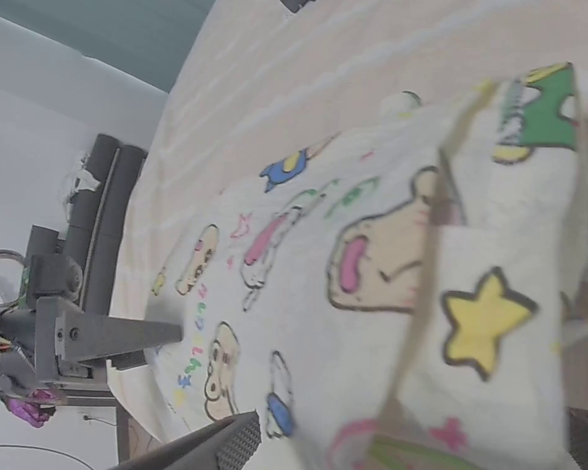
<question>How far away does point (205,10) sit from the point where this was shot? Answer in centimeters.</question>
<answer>168.5 cm.</answer>
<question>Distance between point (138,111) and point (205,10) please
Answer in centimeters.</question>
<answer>83.2 cm.</answer>
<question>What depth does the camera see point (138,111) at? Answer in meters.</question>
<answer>2.174 m.</answer>
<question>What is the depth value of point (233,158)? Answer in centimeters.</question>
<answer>33.7 cm.</answer>
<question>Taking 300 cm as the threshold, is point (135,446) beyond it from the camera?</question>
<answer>Nope.</answer>
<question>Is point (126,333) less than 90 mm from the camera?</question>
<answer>Nope.</answer>
